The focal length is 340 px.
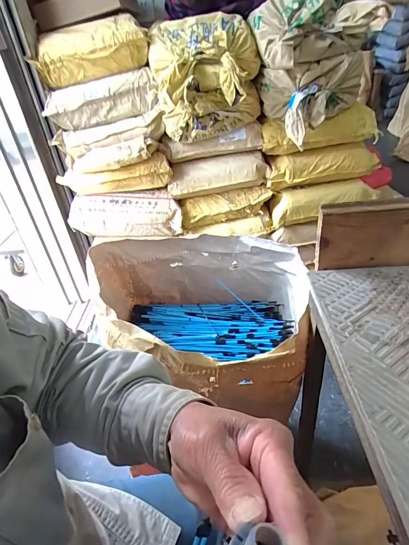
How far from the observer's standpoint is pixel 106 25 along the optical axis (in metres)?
1.059

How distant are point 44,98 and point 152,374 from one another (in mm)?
1203

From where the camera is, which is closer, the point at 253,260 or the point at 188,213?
the point at 253,260

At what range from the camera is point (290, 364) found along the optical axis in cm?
51.9

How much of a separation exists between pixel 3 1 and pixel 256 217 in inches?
43.14

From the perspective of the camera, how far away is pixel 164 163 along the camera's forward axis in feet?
4.205

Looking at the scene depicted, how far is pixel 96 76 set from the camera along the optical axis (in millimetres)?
1153

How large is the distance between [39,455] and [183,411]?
9.7 centimetres

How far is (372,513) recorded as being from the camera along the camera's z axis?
717 millimetres

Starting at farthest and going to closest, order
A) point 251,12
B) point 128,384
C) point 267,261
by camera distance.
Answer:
point 251,12, point 267,261, point 128,384

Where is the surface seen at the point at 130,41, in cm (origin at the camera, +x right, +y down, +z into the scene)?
(-24.1, -75.2, 109.1)

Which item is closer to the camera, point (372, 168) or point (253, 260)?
point (253, 260)

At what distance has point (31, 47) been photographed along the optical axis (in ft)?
3.544

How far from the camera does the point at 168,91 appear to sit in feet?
3.580

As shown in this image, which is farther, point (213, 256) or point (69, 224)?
point (69, 224)

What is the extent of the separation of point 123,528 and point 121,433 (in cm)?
22.6

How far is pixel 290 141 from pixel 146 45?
0.574m

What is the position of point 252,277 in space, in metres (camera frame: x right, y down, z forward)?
(0.110, 0.010, 0.770)

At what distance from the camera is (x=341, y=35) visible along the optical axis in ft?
3.530

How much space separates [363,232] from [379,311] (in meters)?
0.110

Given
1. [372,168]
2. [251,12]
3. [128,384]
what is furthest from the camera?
[372,168]

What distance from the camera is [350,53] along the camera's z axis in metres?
1.148

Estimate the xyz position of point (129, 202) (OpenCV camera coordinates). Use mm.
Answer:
(-304, -283, 1359)
